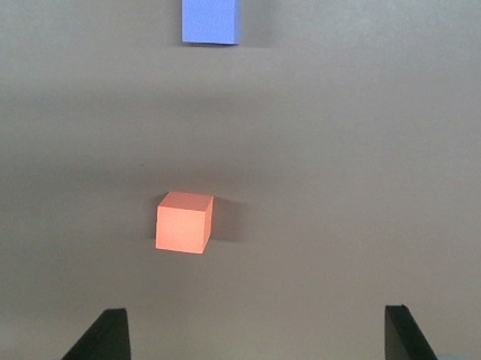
Input: If you slide a sheet of paper down over the printed photo from its top edge, which of the orange block @ [184, 215] or the blue block @ [209, 20] gets hidden first? Answer in JSON.
Output: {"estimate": "the blue block"}
Input: To keep clear of the blue block @ [209, 20], should the operator jog the gripper to the right or left, as seen in the camera image? Answer in JSON.
Output: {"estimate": "right"}
